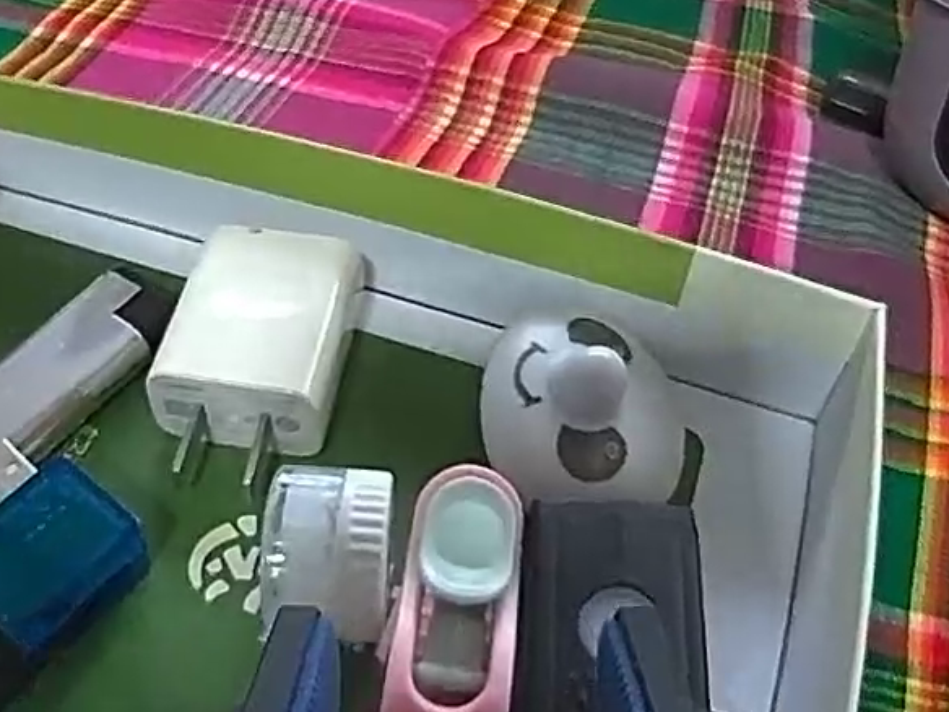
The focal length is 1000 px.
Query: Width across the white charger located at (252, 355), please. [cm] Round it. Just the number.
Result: 3
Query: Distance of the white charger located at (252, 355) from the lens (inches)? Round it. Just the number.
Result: 7
